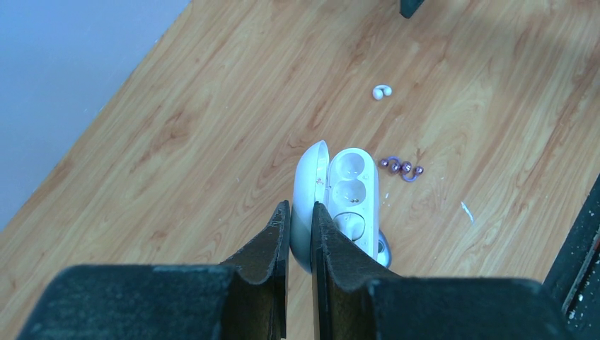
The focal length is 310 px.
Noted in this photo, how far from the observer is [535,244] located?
1.250 ft

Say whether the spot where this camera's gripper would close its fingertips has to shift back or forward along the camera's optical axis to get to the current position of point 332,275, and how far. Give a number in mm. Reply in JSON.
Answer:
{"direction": "back", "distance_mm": 81}

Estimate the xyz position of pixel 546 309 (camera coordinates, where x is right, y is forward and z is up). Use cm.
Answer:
(2.5, 3.1, -1.4)

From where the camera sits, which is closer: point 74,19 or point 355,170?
point 355,170

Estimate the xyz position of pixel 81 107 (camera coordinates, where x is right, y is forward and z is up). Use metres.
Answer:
(-0.376, 0.508, 0.110)

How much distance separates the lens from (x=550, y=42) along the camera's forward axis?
0.45 meters

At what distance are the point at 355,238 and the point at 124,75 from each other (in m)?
0.57

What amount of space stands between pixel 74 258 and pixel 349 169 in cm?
51.2

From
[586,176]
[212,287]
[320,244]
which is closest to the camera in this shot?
[212,287]

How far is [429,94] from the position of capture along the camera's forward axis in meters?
0.46

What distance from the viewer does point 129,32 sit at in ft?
1.68

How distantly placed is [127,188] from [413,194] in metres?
0.44

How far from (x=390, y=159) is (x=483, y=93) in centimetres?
17.0

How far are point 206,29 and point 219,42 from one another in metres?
0.04

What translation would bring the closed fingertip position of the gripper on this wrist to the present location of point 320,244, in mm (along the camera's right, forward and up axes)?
(6, -54, -5)

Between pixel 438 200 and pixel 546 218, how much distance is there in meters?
0.13

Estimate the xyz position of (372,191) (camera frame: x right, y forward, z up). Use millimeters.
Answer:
(32, 149, -9)

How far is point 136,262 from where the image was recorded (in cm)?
45.4

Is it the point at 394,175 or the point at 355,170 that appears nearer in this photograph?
the point at 355,170

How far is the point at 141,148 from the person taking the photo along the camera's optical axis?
0.51 meters

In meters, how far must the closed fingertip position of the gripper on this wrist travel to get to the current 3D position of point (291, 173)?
0.31

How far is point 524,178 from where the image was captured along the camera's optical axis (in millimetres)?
404

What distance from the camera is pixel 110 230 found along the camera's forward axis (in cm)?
47.4

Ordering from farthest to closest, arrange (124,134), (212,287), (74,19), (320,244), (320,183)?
(124,134) > (74,19) > (320,183) > (320,244) > (212,287)

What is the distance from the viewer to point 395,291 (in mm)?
33

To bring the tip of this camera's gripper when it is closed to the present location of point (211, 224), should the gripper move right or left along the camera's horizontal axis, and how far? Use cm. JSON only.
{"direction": "left", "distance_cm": 13.7}

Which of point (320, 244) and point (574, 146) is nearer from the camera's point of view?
point (320, 244)
